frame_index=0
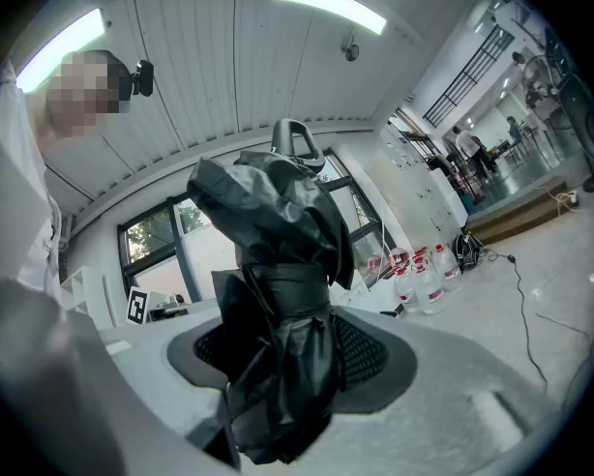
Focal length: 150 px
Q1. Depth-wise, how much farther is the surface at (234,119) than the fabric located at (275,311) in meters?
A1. About 1.25 m

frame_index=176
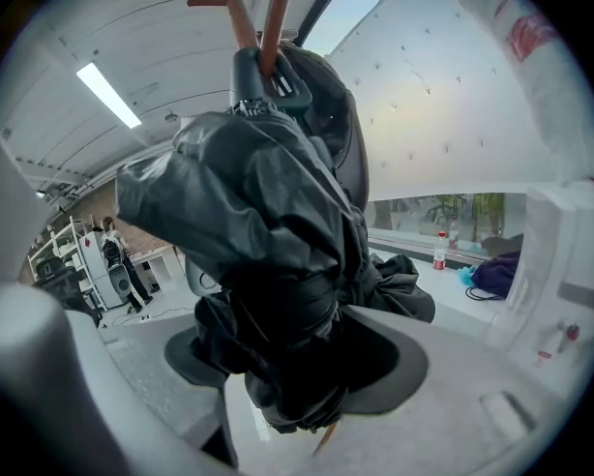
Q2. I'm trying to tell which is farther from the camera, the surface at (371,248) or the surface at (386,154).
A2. The surface at (371,248)

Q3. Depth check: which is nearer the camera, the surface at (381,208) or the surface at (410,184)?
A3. The surface at (410,184)

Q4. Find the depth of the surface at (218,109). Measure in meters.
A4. About 1.80 m

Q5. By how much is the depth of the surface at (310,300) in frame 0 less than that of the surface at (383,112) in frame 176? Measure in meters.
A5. 0.56 m

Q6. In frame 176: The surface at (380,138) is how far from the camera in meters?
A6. About 0.75 m

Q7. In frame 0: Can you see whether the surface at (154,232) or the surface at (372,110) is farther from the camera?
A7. The surface at (372,110)

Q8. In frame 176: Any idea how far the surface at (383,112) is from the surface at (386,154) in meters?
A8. About 0.26 m

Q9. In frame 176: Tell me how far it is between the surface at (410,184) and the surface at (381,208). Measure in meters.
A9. About 0.34 m

